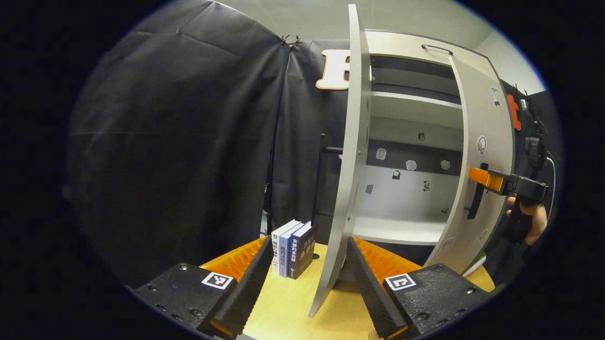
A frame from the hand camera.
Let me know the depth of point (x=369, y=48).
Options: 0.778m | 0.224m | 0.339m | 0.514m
0.339m
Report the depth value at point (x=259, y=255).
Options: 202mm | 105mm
105mm
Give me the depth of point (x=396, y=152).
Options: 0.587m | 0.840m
0.587m
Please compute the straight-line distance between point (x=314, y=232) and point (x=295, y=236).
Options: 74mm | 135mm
135mm
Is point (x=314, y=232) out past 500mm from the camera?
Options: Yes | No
Yes
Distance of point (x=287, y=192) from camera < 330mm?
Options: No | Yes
No
